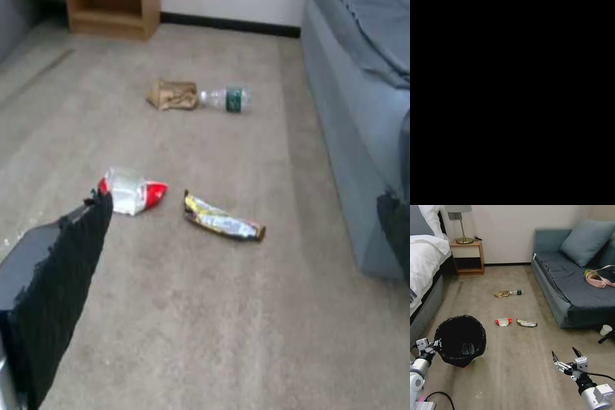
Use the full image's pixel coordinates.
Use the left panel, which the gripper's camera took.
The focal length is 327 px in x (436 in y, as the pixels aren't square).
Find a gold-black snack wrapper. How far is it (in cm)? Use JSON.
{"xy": [224, 217], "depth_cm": 75.8}
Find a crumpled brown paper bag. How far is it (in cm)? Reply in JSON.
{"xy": [173, 94], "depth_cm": 115.8}
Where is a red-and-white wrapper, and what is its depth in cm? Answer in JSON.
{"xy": [132, 192], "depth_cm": 77.2}
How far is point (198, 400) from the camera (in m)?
0.495
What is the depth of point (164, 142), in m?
1.001
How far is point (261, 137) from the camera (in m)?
1.065
